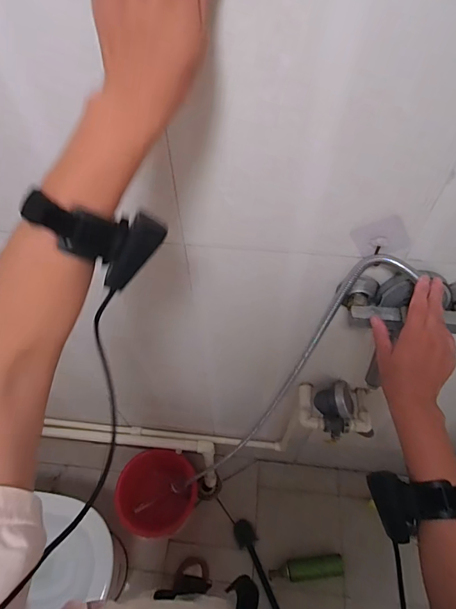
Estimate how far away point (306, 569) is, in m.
1.315
